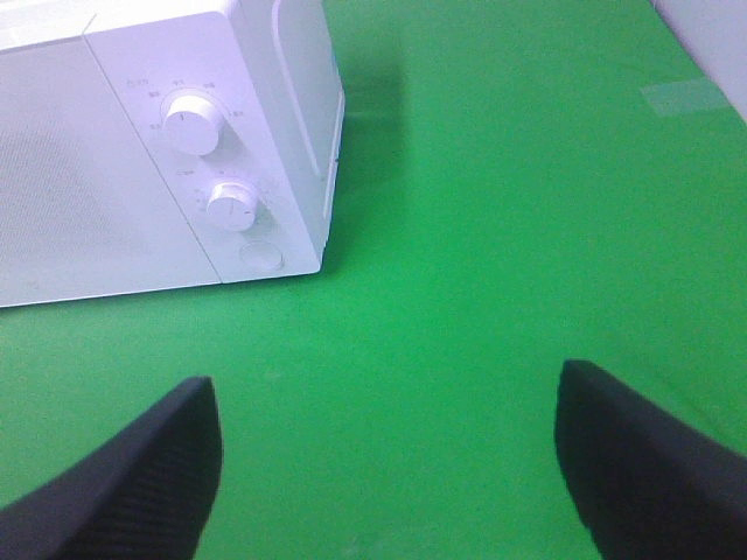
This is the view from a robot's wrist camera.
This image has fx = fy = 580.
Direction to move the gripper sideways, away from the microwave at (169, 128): right.
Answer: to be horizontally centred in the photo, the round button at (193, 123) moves right.
